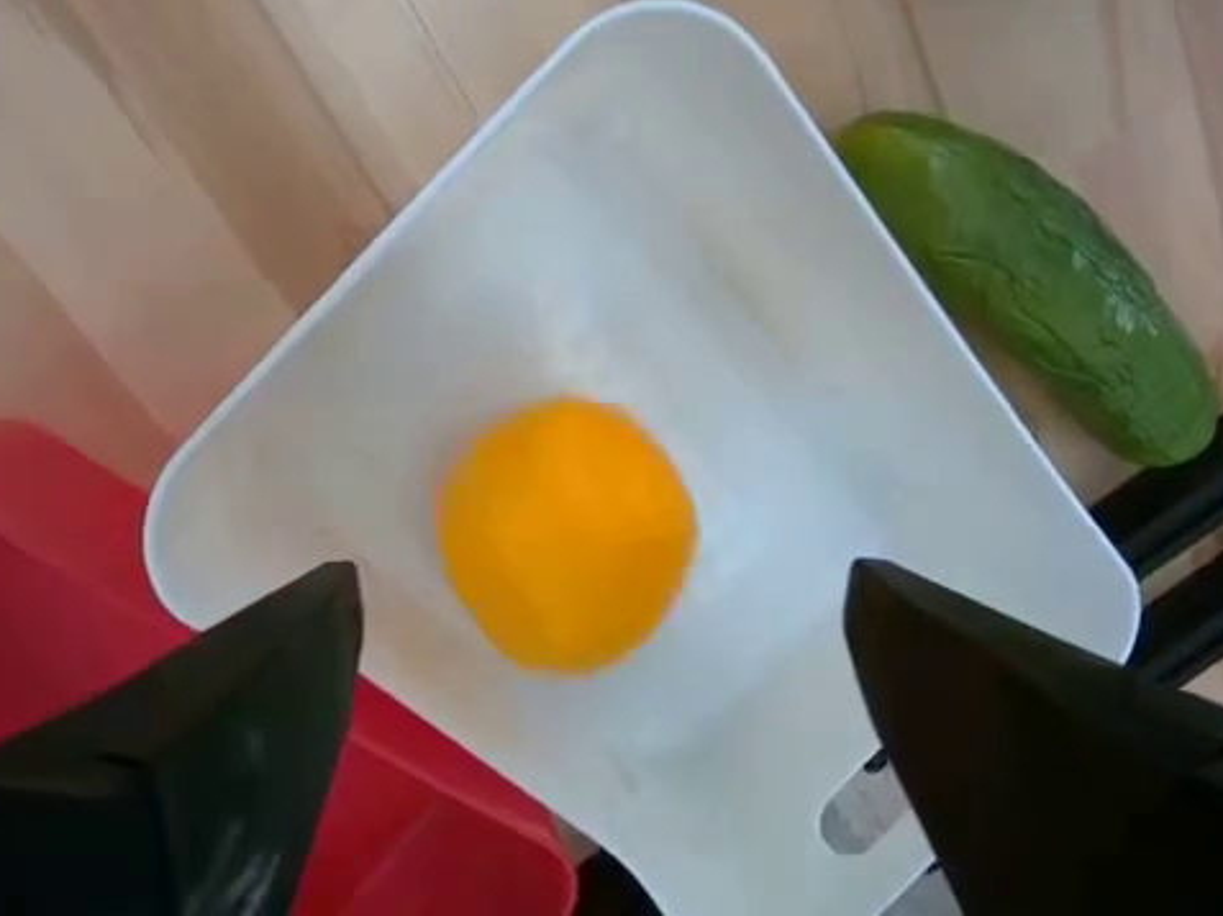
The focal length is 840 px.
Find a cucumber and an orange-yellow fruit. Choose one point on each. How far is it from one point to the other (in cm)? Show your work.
Cucumber: at (1021, 260), depth ≈ 21.7 cm
Orange-yellow fruit: at (565, 509), depth ≈ 20.4 cm
Difference across the image ≈ 13.5 cm
Depth difference = 21.7 - 20.4 = 1.3 cm
Total distance = √(difference across the image² + depth difference²) = √(13.5² + 1.3²) = 13.6 cm
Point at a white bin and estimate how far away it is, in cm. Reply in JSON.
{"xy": [639, 260], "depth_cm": 22.5}
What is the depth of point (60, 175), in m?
0.191
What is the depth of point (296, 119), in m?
0.200
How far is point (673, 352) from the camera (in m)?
0.235
